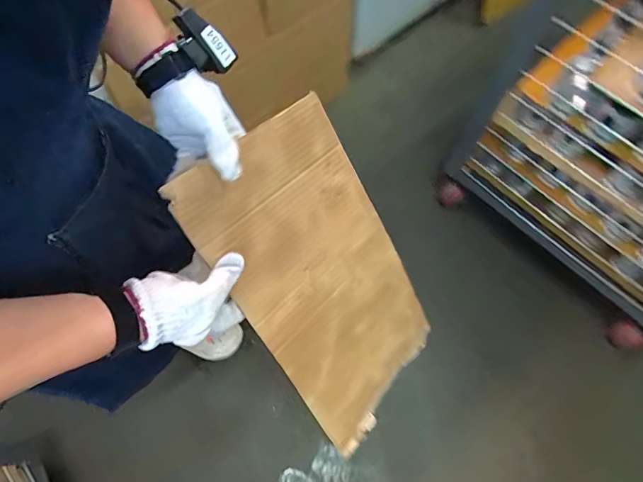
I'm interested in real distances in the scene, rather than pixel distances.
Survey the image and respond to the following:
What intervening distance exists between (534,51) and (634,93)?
185 mm

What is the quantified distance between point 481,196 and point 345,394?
76.8cm

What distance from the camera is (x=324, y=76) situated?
1.505 metres

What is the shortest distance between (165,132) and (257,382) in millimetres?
793

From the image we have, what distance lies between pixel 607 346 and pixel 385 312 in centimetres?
84.4

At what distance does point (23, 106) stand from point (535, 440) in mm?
1190

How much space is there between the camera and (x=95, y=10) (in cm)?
27.4

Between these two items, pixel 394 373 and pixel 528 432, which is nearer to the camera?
pixel 394 373

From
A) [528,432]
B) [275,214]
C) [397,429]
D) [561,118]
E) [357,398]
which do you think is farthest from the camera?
[397,429]

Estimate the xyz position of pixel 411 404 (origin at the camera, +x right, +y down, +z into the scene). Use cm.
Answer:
(25.6, 46.3, 116.7)

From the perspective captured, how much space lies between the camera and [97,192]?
0.403m

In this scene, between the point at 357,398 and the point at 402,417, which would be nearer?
the point at 357,398

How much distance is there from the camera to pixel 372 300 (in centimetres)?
61.8

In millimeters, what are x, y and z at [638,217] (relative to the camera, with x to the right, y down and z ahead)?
(645, -47, 838)

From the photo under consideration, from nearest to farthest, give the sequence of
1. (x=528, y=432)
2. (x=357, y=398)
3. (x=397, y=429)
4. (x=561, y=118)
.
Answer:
(x=357, y=398), (x=561, y=118), (x=528, y=432), (x=397, y=429)

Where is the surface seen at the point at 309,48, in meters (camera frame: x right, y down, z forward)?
(-0.044, -0.690, 1.477)

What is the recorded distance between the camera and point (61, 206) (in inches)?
14.83

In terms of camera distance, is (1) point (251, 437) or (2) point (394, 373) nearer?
(2) point (394, 373)

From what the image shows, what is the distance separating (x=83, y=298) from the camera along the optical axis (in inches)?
14.80

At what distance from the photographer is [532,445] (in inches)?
40.00

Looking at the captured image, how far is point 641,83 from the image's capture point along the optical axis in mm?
682

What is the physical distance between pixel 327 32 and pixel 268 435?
1.284 m

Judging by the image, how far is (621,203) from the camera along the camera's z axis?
846mm
